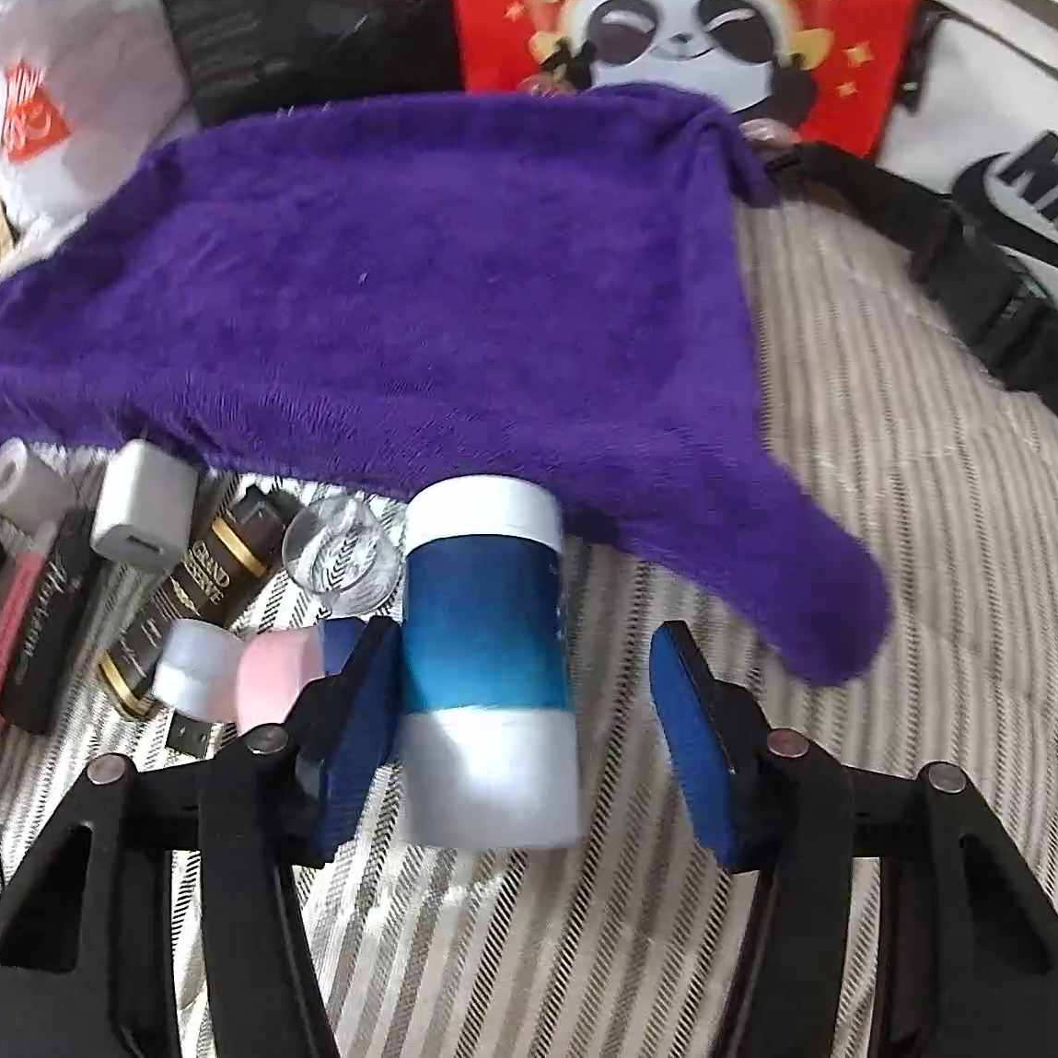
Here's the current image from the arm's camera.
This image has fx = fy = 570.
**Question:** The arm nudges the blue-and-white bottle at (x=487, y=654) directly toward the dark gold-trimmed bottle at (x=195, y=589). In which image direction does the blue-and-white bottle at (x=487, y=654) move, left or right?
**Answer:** left

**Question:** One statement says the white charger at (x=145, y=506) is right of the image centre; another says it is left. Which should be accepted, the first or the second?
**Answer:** the second

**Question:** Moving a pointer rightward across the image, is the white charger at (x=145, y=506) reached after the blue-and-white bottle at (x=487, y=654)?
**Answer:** no

